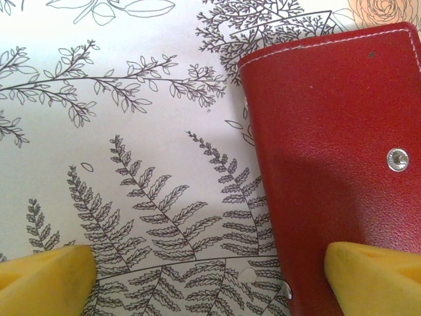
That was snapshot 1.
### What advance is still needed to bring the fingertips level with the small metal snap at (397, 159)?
0.6in.

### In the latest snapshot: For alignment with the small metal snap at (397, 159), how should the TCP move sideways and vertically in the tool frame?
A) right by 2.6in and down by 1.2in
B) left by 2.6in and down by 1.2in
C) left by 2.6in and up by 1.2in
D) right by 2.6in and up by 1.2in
D)

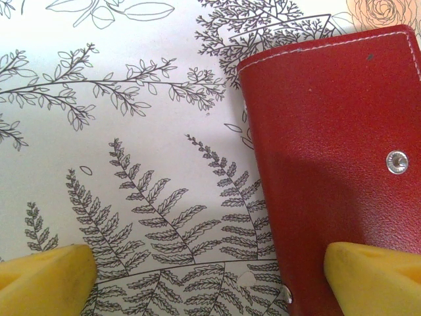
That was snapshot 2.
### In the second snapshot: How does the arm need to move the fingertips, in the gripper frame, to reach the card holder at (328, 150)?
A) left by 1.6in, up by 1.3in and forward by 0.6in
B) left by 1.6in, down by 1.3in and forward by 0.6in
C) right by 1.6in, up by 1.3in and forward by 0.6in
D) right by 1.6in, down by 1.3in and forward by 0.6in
C)

